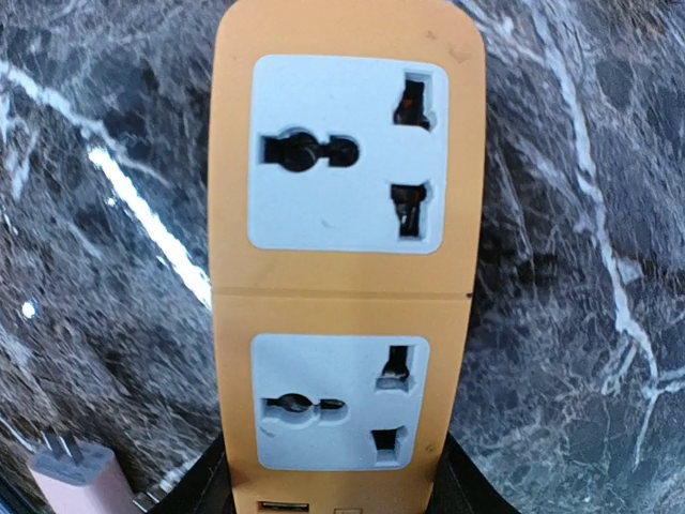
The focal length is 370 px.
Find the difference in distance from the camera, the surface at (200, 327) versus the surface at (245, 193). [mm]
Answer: 45 mm
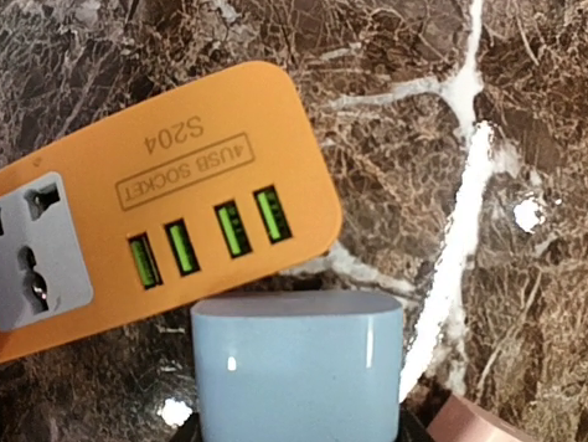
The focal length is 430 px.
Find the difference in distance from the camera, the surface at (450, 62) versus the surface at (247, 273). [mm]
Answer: 35 mm
